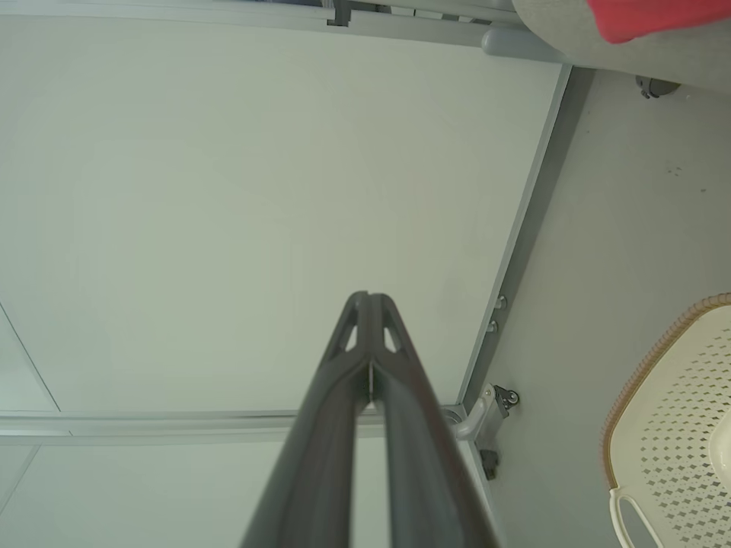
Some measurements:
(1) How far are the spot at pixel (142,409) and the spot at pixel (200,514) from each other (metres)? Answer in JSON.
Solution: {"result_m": 0.373}
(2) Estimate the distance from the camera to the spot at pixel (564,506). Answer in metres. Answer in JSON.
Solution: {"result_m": 0.764}
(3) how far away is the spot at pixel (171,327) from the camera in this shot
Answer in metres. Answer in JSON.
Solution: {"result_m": 0.903}
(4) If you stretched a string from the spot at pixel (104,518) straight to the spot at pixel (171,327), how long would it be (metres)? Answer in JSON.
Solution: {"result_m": 0.450}
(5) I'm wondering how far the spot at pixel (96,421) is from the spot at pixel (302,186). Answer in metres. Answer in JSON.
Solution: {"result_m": 0.906}
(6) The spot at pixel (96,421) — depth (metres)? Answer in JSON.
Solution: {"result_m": 1.018}
